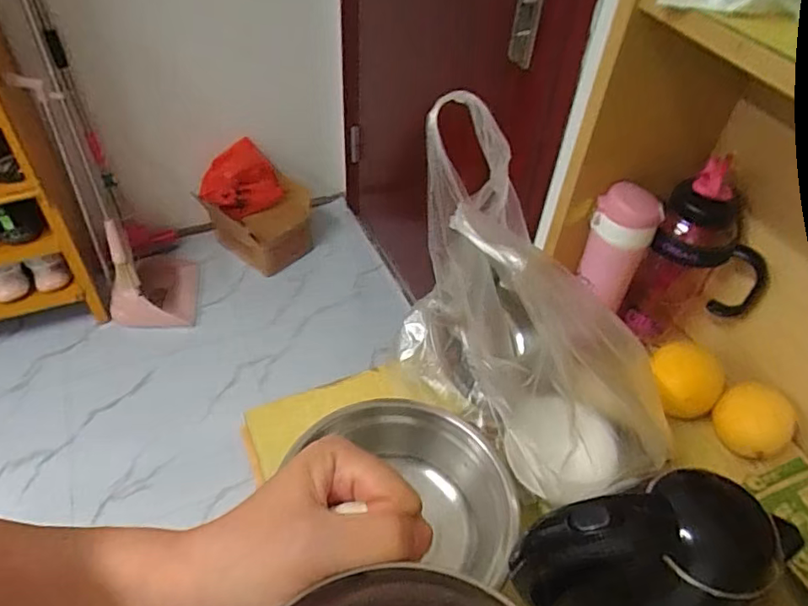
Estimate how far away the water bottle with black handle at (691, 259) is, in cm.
69.7
